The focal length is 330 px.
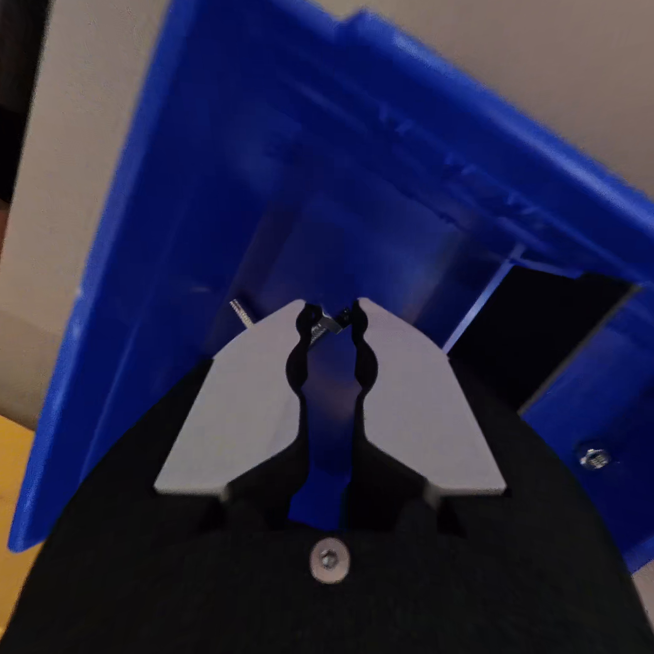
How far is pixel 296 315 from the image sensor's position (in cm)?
11.4

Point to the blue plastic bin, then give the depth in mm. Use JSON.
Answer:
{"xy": [204, 171], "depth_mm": 110}

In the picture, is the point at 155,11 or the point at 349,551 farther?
the point at 155,11

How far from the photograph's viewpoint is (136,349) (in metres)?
0.136

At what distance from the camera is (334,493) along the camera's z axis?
230 mm

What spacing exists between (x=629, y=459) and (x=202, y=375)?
0.256 m

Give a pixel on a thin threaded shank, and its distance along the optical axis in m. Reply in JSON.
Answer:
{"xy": [240, 313], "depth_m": 0.192}

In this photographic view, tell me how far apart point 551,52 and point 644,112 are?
5.3 cm

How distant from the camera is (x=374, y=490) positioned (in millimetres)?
74

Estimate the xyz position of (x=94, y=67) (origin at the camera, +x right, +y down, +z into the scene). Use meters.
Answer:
(-0.113, -0.127, 0.167)

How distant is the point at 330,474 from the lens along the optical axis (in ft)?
0.782

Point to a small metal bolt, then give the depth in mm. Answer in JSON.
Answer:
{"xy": [327, 324], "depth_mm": 134}

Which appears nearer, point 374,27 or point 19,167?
point 374,27

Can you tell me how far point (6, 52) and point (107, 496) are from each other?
230 millimetres

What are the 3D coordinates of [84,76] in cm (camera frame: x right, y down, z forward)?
(-11.9, -12.3, 16.9)

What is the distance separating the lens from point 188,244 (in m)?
0.128

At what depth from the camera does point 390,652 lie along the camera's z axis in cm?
4.1

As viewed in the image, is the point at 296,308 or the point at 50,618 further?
the point at 296,308

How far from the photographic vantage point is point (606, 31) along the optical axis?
145 mm

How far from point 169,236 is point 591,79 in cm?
19.7
